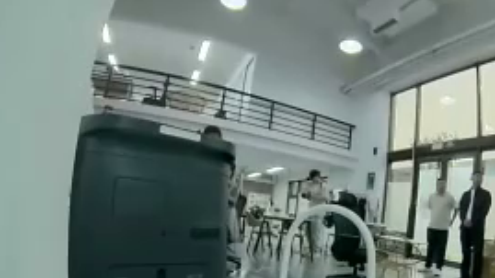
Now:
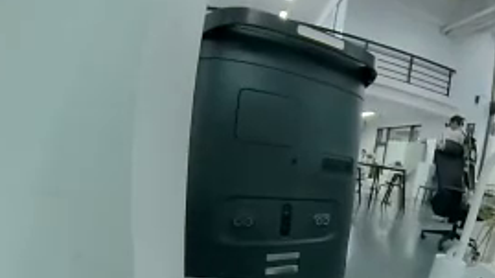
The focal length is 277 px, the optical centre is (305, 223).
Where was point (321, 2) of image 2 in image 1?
[231, 65]
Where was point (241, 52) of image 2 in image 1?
[117, 147]
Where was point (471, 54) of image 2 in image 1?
[369, 110]
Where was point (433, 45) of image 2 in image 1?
[334, 103]
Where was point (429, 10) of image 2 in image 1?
[331, 71]
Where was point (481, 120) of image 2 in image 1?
[380, 169]
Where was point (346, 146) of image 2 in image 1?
[214, 216]
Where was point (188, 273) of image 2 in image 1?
out of view
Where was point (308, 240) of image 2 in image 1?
out of view
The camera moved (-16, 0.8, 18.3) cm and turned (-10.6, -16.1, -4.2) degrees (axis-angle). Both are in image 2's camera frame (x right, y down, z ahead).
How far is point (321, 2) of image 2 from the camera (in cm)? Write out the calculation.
Same point in image 1: (231, 65)
Lens distortion: too large to triangulate
Depth by eye ≈ 483.9 cm
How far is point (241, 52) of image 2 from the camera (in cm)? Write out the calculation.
Same point in image 1: (117, 147)
Lens distortion: too large to triangulate
Depth by eye ≈ 56.3 cm
